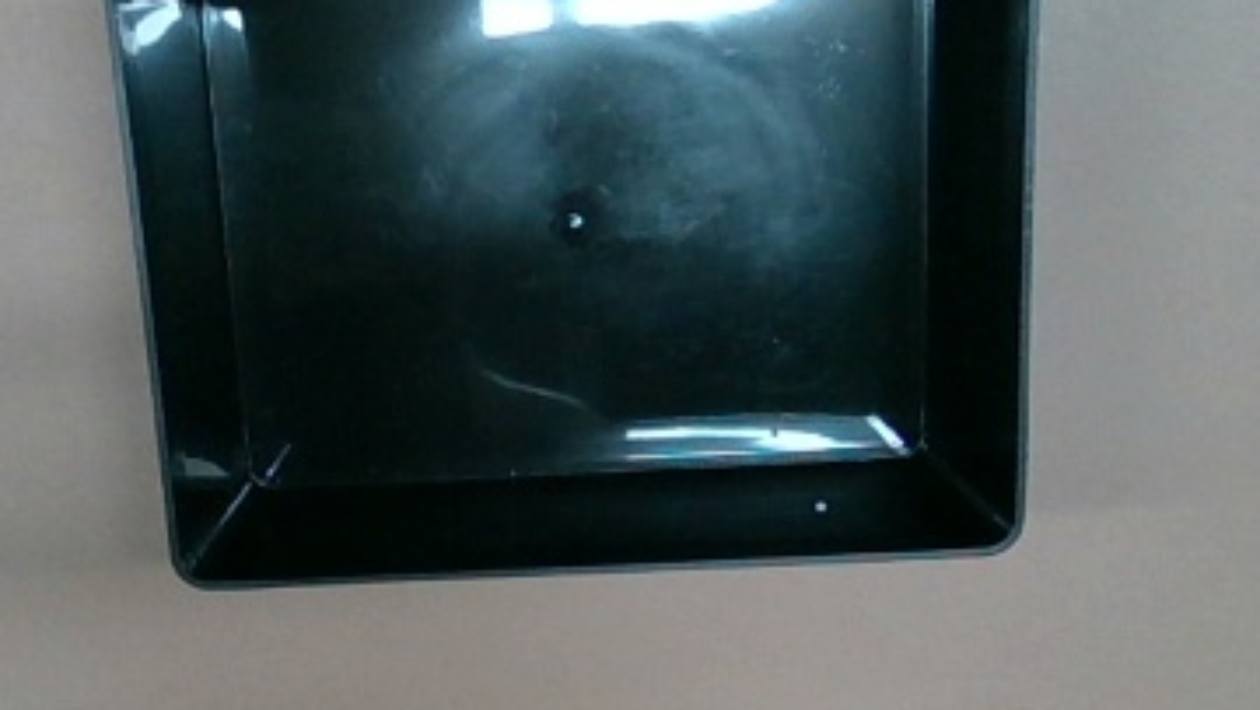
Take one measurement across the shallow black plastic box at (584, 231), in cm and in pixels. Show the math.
True size ≈ 32.7 cm
Endpoints: (143, 252), (1027, 210)
Size in pixels = sqrt((1027 - 143)^2 + (252 - 210)^2) = 885 px
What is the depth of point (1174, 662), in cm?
61.3
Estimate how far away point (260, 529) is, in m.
0.57
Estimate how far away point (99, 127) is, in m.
0.58
